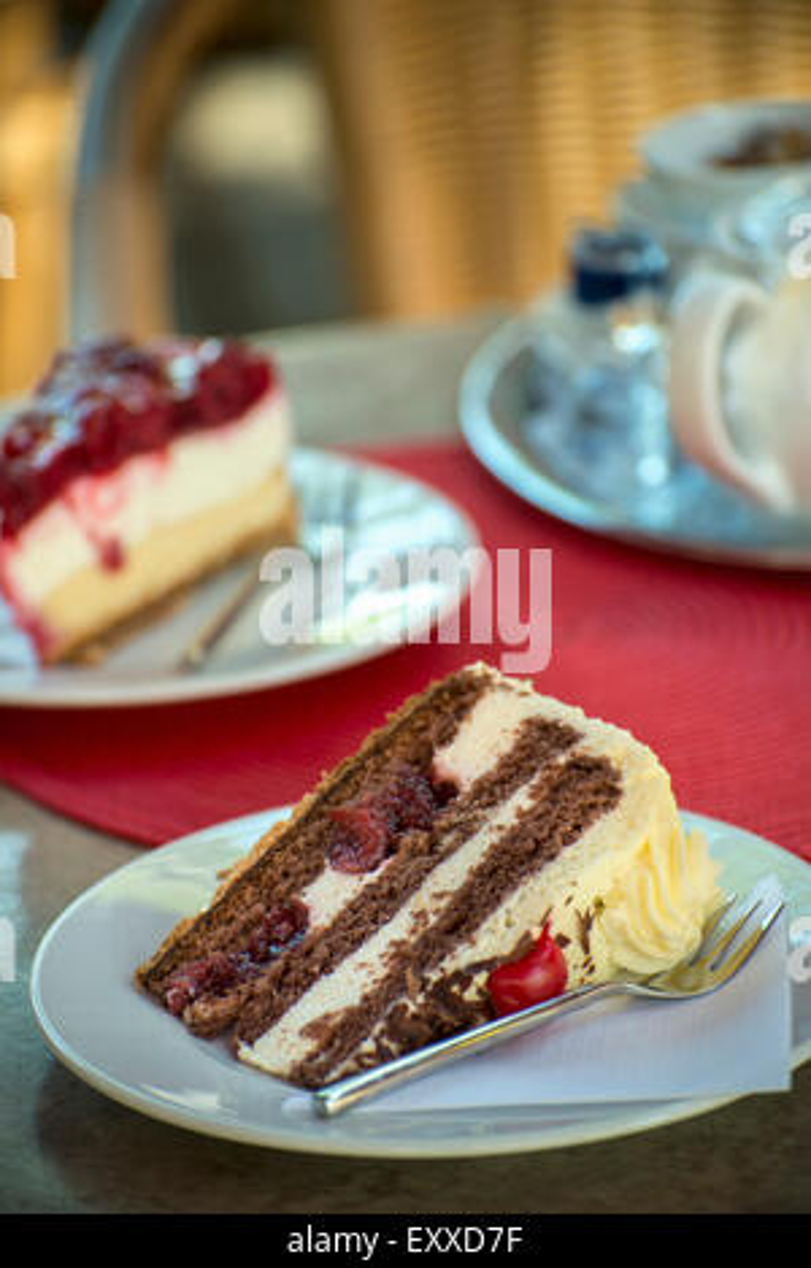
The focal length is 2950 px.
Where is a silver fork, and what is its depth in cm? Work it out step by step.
Pixel: (655, 988)
Edges: (314, 1101), (779, 912)
Apparent size = √((779 − 314)² + (1101 − 912)²) = 502 px
True size ≈ 12.4 cm
Depth = focal length × true size / apparent size = 2950 × 12.4 / 502 = 72.9 cm
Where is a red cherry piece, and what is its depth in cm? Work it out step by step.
Pixel: (528, 977)
Edges: (493, 1004), (560, 950)
Apparent size = √((560 − 493)² + (1004 − 950)²) = 86 px
True size ≈ 2.1 cm
Depth = focal length × true size / apparent size = 2950 × 2.1 / 86 = 72.0 cm
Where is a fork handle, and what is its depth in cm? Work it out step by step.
Pixel: (452, 1050)
Edges: (314, 1104), (620, 982)
Apparent size = √((620 − 314)² + (1104 − 982)²) = 329 px
True size ≈ 7.7 cm
Depth = focal length × true size / apparent size = 2950 × 7.7 / 329 = 69.0 cm
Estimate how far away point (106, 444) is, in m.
1.085
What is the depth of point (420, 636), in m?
0.983
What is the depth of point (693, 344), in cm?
103.1
